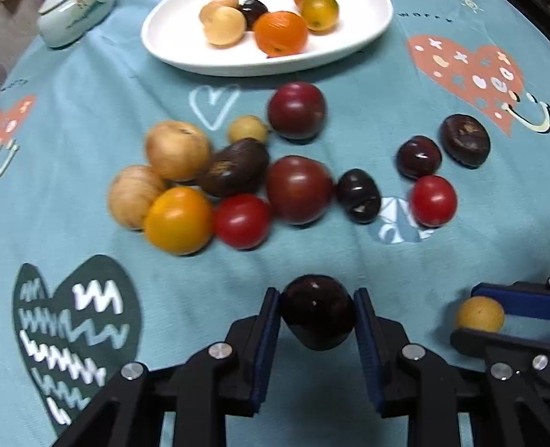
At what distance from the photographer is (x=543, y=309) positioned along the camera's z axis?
0.099m

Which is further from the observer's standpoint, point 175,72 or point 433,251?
point 175,72

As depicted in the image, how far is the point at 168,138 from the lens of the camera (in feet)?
0.550

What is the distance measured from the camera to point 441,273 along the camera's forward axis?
15.8cm

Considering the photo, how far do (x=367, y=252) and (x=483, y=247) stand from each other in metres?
0.083

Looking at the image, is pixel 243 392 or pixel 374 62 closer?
pixel 243 392

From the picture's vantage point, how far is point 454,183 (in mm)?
180

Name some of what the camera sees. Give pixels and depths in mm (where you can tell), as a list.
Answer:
- red tomato (434, 200): 154 mm
- white oval plate (354, 34)
- lidded ceramic dish (74, 12)
- dark plum (318, 318): 106 mm

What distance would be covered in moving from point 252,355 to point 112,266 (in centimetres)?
13.9

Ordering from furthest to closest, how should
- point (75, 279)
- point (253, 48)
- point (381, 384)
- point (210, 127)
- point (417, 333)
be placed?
point (253, 48), point (210, 127), point (75, 279), point (417, 333), point (381, 384)

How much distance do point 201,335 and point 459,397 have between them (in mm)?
134

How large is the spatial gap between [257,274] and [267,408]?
7.6cm

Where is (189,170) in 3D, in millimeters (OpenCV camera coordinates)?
(-53, -32, 174)

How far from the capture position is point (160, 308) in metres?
0.162

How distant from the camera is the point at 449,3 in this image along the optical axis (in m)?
0.274

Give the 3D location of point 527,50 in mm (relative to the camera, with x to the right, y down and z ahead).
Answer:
(323, -234, 233)

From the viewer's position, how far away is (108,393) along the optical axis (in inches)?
2.34

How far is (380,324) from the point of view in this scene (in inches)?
3.68
